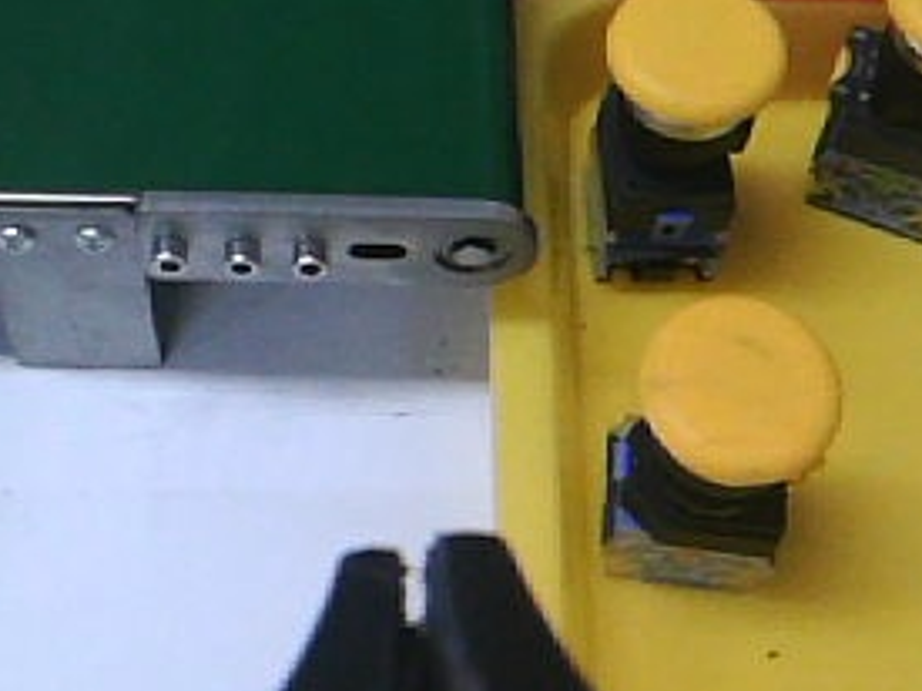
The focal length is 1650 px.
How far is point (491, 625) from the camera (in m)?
0.10
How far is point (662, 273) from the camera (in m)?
0.40
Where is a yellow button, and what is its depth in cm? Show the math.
Location: (742, 394)
Endpoints: (642, 390), (839, 390)
Size in pixels = 839 - 642 = 197 px
Real size: about 3.6 cm
Distance = focal length * real size / size in pixels = 1650 * 3.6 / 197 = 30.2 cm
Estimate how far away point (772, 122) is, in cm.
42.7
